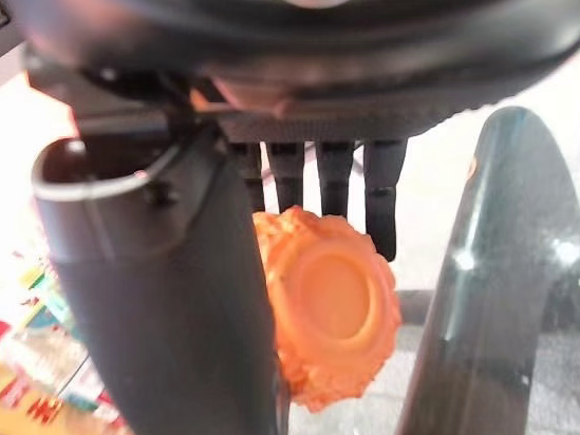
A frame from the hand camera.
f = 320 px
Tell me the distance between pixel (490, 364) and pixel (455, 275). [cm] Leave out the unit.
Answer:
7.0
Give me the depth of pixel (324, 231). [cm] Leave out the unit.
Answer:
10.9
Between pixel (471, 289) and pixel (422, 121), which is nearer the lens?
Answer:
pixel (422, 121)
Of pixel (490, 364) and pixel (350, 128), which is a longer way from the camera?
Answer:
pixel (490, 364)
